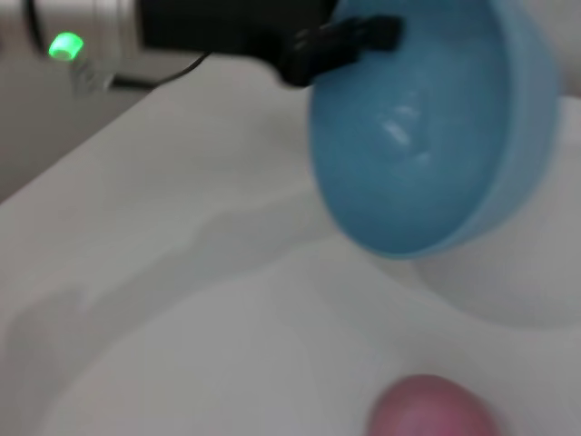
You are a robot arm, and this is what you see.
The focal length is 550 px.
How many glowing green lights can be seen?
One
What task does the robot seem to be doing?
It seems to be lifting or tipping a blue bowl above a white surface.
Which one is less deep in the scene, point 475,316 or point 457,415?
point 457,415
Work out how far point 269,151 is from the camera's viewpoint. (Unit: cm) A rough figure will do. Write numbers in words.
fifty-four centimetres
Would you say the peach @ 436,413 is behind point 346,129, depth-wise, from the camera's view?
no
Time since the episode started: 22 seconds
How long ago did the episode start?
The episode started 22 seconds ago.
Compute the norm of the vector from the peach @ 436,413 to point 363,105. (Unit: cm) A rough figure will do. Write numbers in words.
eighteen centimetres
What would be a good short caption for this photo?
Robot gripper holding a blue bowl
